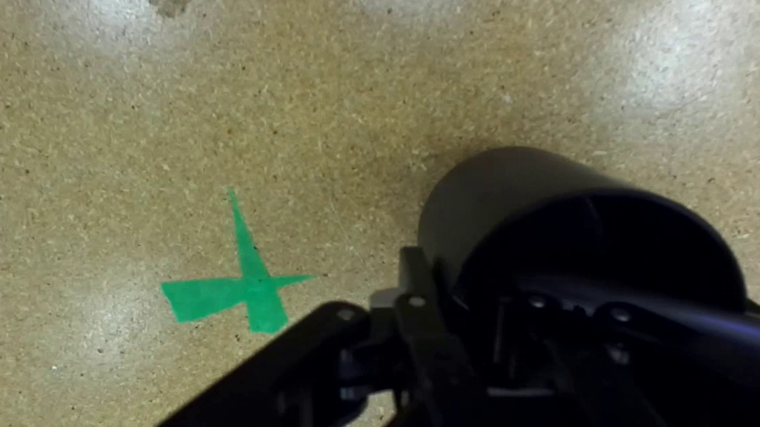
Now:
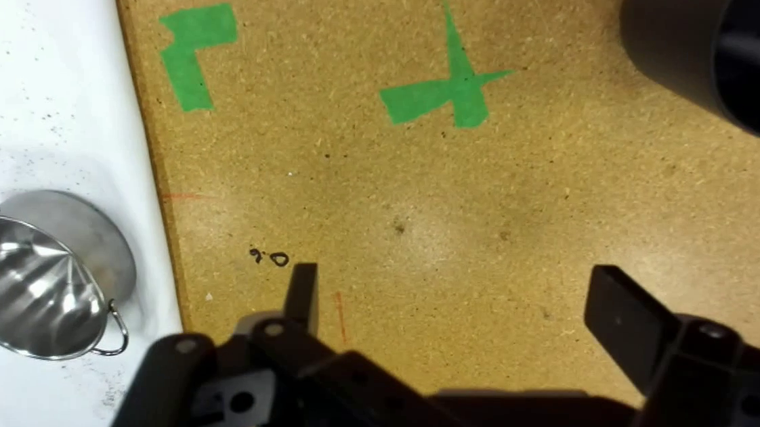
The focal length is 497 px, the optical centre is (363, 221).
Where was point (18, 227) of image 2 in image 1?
out of view
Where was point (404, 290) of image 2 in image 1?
out of view
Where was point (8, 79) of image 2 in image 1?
out of view
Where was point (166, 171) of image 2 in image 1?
out of view
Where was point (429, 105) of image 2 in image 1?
[220, 304]
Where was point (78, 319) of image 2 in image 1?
out of view
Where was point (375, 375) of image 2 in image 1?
on the gripper
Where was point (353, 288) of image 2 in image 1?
out of view
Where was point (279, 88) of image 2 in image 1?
[41, 270]
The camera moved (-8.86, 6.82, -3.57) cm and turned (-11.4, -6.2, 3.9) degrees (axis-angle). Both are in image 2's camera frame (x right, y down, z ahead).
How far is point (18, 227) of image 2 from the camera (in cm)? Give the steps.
Match in image 1: out of view, so can't triangulate
Depth ~ 37.7 cm
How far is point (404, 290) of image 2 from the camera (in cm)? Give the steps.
Match in image 1: out of view, so can't triangulate
Depth ~ 38.3 cm
